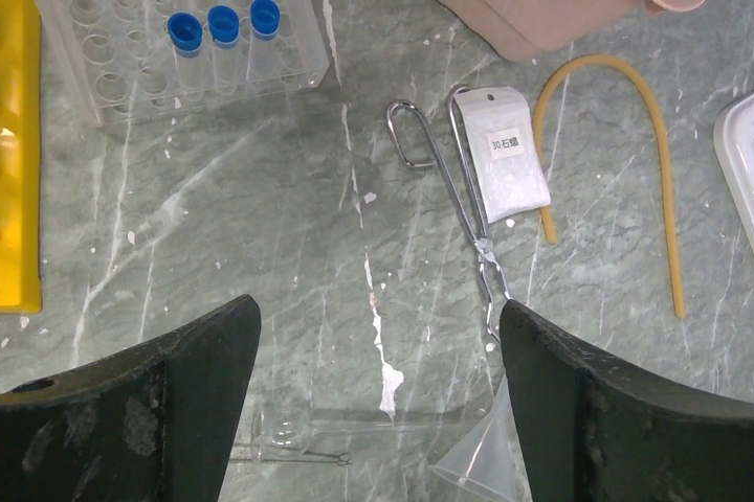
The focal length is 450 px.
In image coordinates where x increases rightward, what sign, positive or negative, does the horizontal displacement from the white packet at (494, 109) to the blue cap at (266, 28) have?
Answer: negative
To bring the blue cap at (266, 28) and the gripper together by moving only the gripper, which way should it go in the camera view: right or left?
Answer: left
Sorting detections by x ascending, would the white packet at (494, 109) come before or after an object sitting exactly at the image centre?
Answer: after
